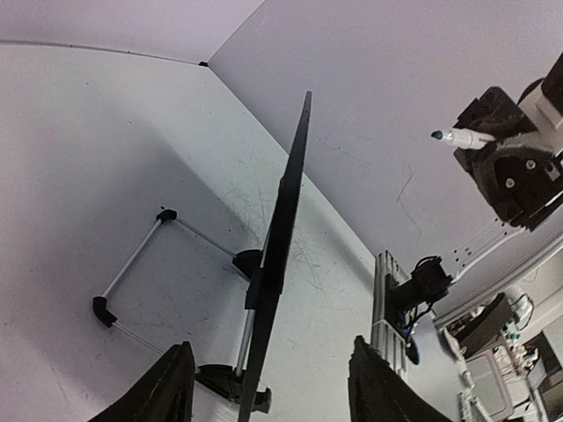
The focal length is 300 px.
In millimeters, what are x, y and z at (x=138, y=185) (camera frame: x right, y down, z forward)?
(-156, -24, 322)

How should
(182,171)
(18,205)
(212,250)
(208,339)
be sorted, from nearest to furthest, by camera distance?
1. (18,205)
2. (208,339)
3. (212,250)
4. (182,171)

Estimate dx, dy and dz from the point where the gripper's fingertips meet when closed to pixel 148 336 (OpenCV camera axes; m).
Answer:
(-0.106, 0.058, 0.126)

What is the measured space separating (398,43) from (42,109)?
0.748 m

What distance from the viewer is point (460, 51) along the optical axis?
58.3 centimetres

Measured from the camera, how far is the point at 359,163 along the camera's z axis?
742mm

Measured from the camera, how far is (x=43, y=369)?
13.9 centimetres

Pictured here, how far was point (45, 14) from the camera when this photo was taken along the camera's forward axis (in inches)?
11.80

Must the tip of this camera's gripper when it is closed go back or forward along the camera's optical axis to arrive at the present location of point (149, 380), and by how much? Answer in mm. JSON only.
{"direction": "back", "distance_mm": 28}

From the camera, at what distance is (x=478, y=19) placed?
53.9 cm

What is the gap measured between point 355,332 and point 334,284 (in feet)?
0.314

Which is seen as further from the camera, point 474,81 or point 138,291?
point 474,81

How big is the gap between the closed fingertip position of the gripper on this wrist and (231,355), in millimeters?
203

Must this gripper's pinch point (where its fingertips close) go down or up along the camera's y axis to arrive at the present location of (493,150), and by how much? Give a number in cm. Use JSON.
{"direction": "up", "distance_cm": 8.2}

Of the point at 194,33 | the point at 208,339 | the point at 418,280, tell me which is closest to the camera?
the point at 208,339

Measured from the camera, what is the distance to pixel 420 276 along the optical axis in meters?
0.579

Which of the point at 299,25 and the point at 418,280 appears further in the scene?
the point at 299,25

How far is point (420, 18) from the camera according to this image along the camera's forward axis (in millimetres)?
594

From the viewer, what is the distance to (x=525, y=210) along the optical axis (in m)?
0.175

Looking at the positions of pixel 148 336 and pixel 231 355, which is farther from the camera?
pixel 231 355

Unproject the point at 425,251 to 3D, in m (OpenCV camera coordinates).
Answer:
(0.413, 0.124, 0.742)

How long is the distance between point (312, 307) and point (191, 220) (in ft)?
0.709

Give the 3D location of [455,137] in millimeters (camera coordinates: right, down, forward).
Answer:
(81, -30, 115)

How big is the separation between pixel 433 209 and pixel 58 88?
825 mm

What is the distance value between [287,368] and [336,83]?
0.655m

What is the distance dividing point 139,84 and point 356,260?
581 mm

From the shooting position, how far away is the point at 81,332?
0.178m
